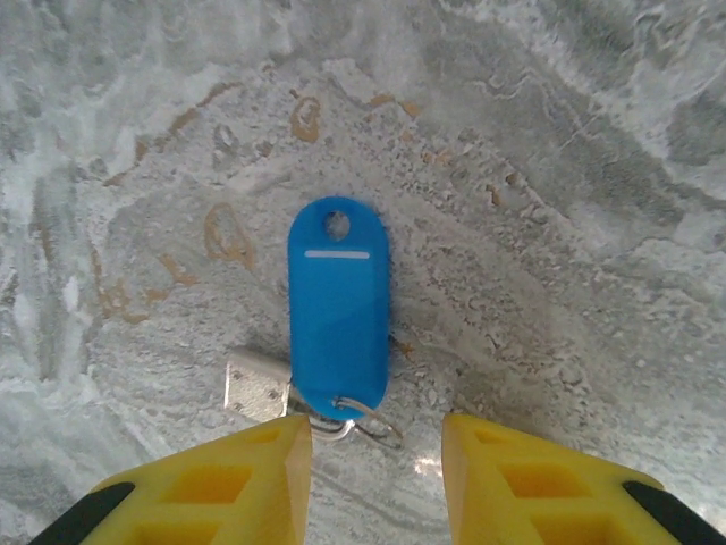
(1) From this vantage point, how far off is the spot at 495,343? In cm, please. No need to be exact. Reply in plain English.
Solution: The spot at 495,343 has a depth from the camera of 9 cm.
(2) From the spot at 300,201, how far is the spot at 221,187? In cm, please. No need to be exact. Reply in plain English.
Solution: The direct distance between the spot at 300,201 and the spot at 221,187 works out to 2 cm.
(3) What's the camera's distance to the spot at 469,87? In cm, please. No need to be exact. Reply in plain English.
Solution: The z-distance from the camera to the spot at 469,87 is 8 cm.
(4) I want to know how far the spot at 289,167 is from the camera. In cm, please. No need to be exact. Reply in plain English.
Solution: Seen from the camera, the spot at 289,167 lies at a depth of 10 cm.
